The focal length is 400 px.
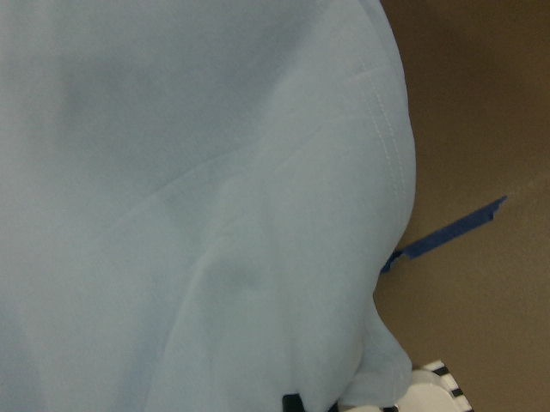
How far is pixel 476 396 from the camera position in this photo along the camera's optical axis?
0.268m

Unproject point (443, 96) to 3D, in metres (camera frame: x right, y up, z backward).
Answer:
(0.100, 0.065, -0.238)

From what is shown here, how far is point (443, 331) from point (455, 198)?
91mm

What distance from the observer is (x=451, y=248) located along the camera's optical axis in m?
0.255

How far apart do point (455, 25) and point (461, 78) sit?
0.030 metres

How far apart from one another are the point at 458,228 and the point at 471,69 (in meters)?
0.097

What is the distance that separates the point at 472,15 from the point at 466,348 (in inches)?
8.22

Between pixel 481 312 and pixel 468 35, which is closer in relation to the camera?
pixel 468 35

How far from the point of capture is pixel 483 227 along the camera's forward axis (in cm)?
25.0

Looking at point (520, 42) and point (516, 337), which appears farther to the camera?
point (516, 337)

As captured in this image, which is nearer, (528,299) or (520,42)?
(520,42)

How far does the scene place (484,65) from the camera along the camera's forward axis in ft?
0.758

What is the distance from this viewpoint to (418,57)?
0.769ft

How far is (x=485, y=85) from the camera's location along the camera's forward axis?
233mm

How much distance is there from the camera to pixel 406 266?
0.263 meters

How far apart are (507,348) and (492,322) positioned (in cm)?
2.1

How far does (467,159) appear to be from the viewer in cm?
24.3

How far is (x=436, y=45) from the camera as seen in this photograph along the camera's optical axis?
232mm

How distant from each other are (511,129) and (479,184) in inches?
1.44

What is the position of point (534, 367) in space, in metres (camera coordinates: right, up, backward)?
(0.170, -0.108, -0.260)

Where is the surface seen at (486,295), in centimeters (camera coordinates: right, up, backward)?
(13.7, -5.9, -25.7)
